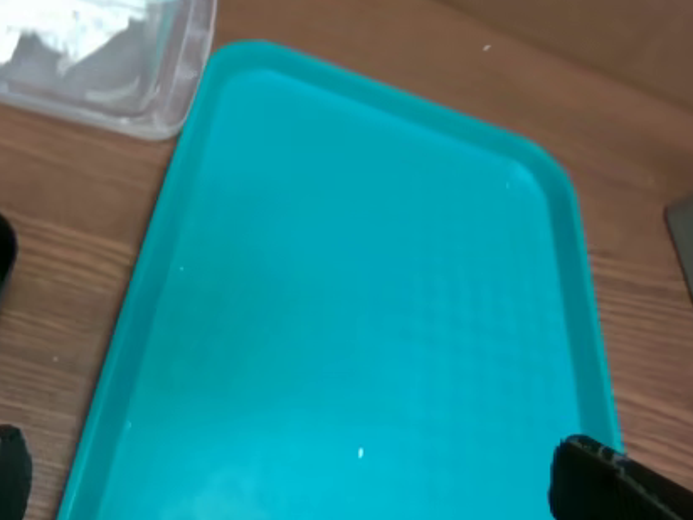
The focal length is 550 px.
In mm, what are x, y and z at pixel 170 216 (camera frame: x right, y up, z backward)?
(-101, 25, -306)

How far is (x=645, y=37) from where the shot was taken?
22.87 inches

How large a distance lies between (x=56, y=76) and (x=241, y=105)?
121mm

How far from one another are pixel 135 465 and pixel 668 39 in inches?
24.66

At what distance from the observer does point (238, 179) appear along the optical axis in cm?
34.7

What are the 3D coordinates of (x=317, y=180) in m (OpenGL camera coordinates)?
(-0.021, 0.054, -0.375)

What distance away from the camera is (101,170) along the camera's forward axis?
1.027 ft

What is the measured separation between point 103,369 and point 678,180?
55.7 cm

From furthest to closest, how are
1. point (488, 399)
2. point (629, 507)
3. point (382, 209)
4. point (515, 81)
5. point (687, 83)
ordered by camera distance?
point (687, 83), point (515, 81), point (382, 209), point (488, 399), point (629, 507)

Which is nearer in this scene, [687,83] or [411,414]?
[411,414]

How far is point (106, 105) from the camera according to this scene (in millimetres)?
326

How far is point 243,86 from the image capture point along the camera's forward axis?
39.2 cm

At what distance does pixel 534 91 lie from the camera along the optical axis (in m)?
0.546

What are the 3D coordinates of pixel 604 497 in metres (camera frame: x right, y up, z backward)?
(0.038, -0.035, -0.084)

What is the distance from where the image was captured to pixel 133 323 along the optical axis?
0.266 metres

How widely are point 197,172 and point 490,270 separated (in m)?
0.212

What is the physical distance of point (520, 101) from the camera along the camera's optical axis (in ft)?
1.730

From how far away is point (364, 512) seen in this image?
27.4 centimetres

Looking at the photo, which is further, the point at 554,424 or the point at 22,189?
the point at 554,424

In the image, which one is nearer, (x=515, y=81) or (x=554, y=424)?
(x=554, y=424)

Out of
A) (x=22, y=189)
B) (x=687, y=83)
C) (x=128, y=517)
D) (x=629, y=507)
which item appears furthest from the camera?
(x=687, y=83)

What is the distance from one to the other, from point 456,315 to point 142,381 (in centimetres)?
20.1

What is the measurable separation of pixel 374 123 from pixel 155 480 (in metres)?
0.298
